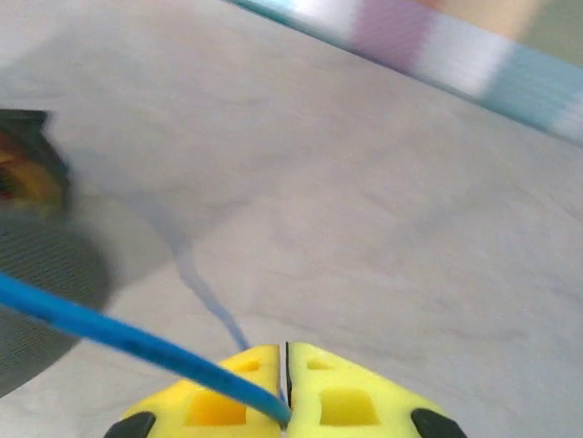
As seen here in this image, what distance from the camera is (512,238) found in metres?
0.421

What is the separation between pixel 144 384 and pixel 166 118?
276mm

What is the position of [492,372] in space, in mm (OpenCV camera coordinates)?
(174, 133, 362)

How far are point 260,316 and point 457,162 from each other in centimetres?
27.5

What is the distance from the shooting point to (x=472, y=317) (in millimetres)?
381

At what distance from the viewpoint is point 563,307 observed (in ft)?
1.292

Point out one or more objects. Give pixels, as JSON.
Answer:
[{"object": "thin blue wire", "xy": [71, 315]}]

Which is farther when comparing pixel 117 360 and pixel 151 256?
pixel 151 256

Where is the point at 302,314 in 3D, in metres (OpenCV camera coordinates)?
(0.010, 0.085, 0.369)

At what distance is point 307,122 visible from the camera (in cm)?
46.5

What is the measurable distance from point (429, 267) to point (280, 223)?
0.491ft

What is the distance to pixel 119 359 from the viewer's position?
33.9cm

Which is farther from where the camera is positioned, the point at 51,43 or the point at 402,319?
the point at 51,43

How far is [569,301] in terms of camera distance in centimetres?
39.6

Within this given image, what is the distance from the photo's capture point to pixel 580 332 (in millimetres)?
384

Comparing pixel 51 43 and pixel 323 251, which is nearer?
pixel 323 251

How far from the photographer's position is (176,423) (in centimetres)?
6.2

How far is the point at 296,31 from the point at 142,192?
29.6 centimetres
